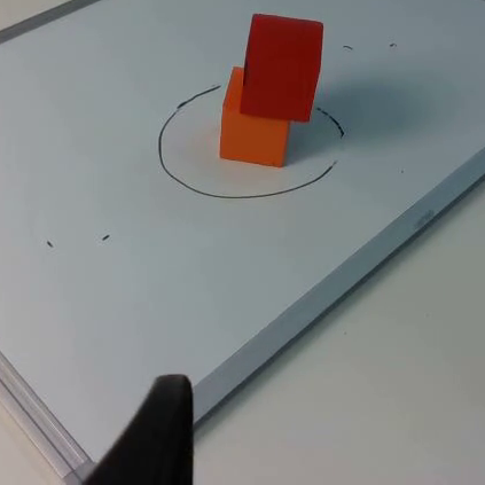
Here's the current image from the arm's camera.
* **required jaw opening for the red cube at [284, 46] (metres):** 0.049
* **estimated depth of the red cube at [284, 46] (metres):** 0.471
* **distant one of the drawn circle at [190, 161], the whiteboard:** drawn circle
